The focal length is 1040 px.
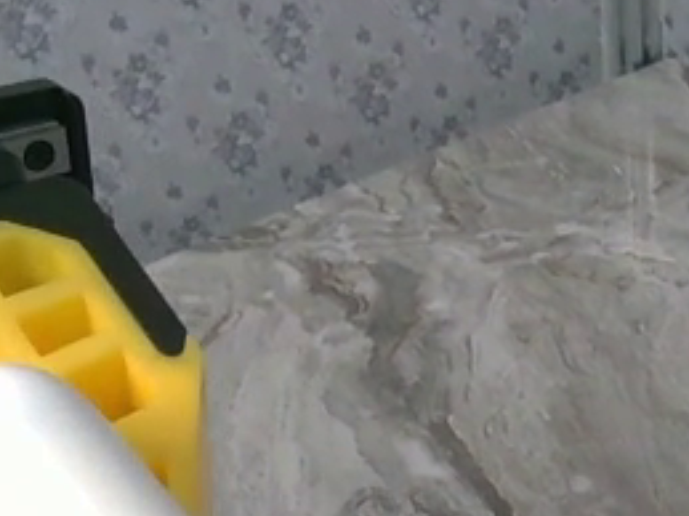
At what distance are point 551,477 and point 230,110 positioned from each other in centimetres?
42.0

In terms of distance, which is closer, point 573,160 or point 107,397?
point 107,397

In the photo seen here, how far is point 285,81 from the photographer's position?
80.9 centimetres

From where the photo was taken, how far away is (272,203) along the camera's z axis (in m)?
0.845

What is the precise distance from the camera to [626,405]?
0.517m

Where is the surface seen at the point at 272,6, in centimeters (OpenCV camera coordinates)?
(-5.0, -17.8, 78.1)

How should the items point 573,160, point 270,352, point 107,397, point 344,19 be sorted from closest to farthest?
point 107,397 < point 270,352 < point 573,160 < point 344,19

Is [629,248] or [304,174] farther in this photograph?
[304,174]

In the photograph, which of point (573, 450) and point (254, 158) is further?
point (254, 158)

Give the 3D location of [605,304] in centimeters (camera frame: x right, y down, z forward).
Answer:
(15.0, 2.7, 59.3)

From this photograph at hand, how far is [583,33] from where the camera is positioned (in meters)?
0.906

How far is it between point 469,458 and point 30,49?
41.6 centimetres

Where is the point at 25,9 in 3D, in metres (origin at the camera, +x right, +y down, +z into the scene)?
(-0.205, -0.158, 0.711)

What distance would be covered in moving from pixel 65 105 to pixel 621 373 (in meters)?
0.403

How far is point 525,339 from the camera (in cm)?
58.1

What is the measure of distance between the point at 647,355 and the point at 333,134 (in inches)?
14.60

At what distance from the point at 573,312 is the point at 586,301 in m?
0.012

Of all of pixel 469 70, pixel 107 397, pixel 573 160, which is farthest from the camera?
pixel 469 70

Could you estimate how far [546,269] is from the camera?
0.637 meters

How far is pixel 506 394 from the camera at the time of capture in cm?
54.3

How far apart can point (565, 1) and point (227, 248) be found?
36.6 centimetres

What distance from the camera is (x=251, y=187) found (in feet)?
2.724

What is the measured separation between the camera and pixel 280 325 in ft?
2.111
